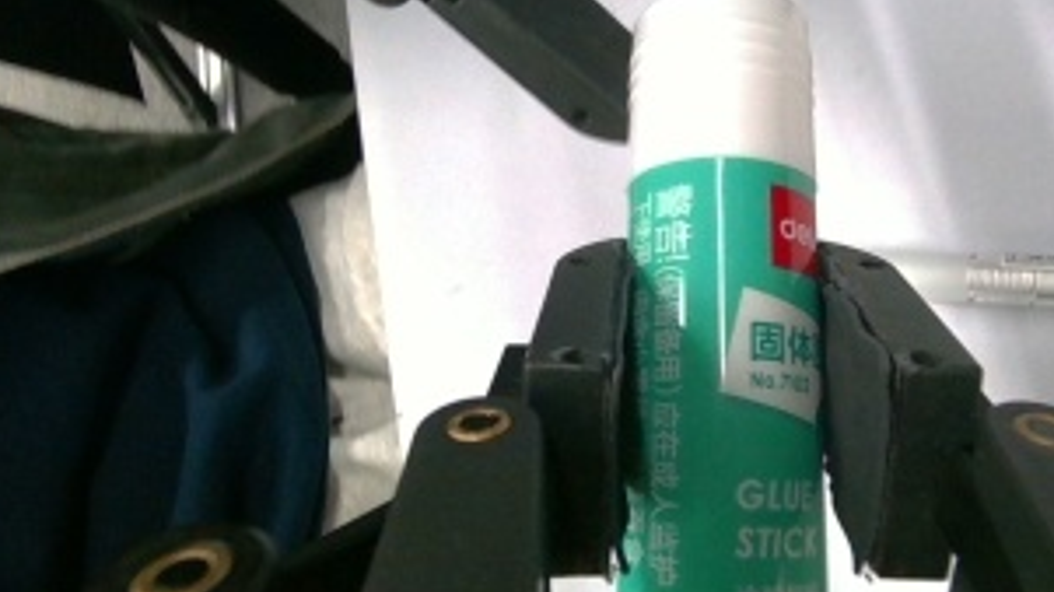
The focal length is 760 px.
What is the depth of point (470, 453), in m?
0.062
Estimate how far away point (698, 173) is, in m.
0.084
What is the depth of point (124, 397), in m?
0.364
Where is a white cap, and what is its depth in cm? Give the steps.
Location: (719, 61)
Endpoints: (632, 80), (810, 80)
Span in pixels = 810 - 632 = 178 px
Actual span ≈ 2.1 cm
Distance from the camera = focal length × actual span / span in pixels = 760 × 2.1 / 178 = 9.0 cm
